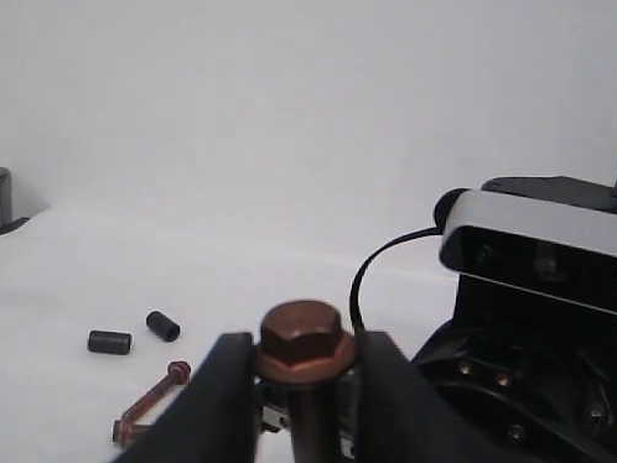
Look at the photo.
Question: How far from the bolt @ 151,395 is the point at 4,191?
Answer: 53.9 centimeters.

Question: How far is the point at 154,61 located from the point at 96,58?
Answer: 8.2 centimeters.

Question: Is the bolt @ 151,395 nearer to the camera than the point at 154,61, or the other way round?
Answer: The bolt @ 151,395.

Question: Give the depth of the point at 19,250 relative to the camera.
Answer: 73.3 centimeters.

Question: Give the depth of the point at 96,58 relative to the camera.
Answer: 81.1 centimeters.

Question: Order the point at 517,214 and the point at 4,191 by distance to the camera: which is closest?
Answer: The point at 517,214.

